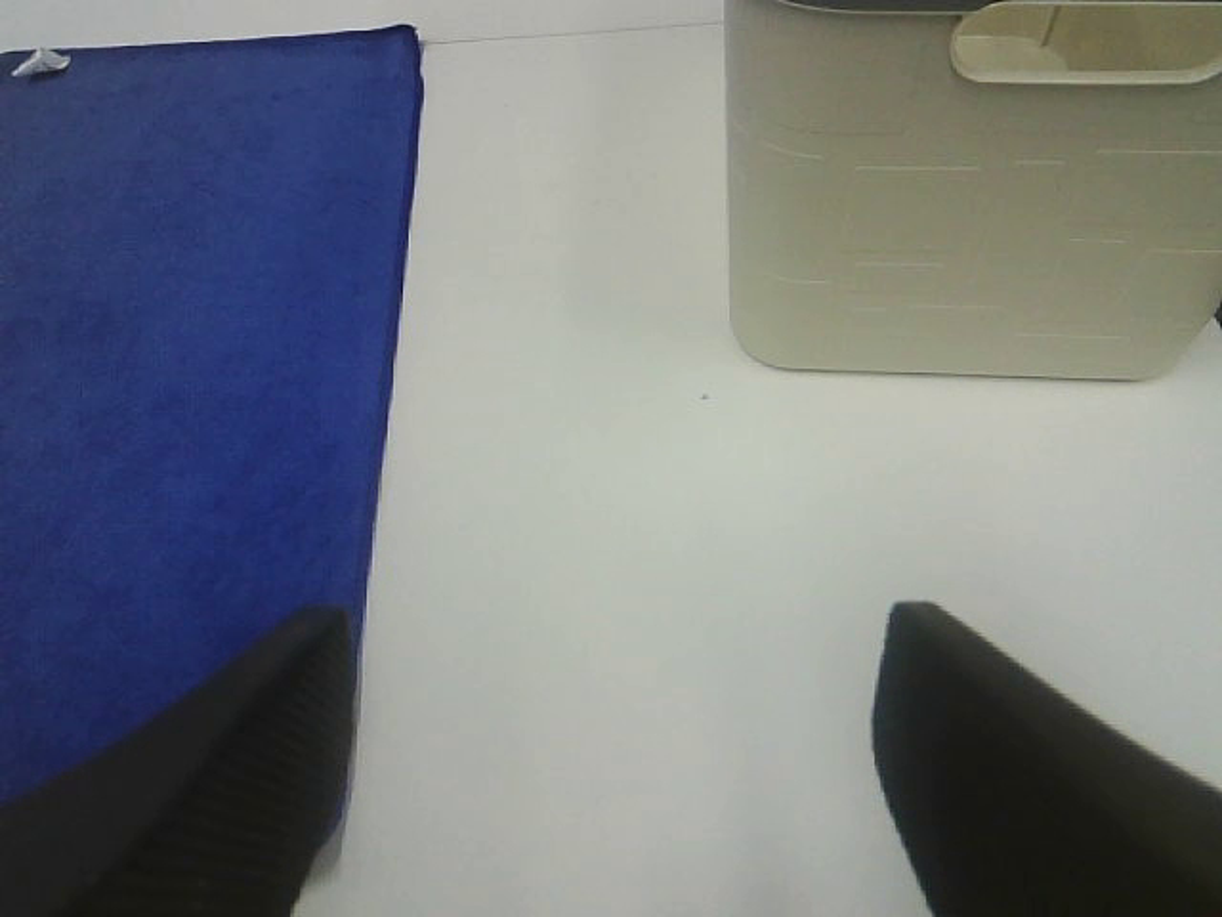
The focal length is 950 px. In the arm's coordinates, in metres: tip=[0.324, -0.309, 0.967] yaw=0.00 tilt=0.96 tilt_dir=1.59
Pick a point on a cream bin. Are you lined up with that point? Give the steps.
Cream bin: pixel (976, 213)
Where the gripper would land if lowered straight down: below the image
Offset right in the image ≈ 0.147 m
Offset up in the image ≈ 0.243 m
Image right, in the arm's axes = (cos(yaw), sin(yaw)) = (cos(0.00), sin(0.00)) = (1.000, 0.000)
Image up, in the arm's axes = (-sin(yaw), cos(yaw)) = (0.000, 1.000)
Move = offset right × image right + offset up × image up = 0.147 × (1.000, 0.000) + 0.243 × (0.000, 1.000) = (0.147, 0.243) m
Goal = tip + move = (0.324, -0.309) + (0.147, 0.243) = (0.471, -0.066) m
Length of the move = √(0.147² + 0.243²) = 0.284 m
Lined up (within 0.02 m)? 0.284 ≥ 0.02, so no
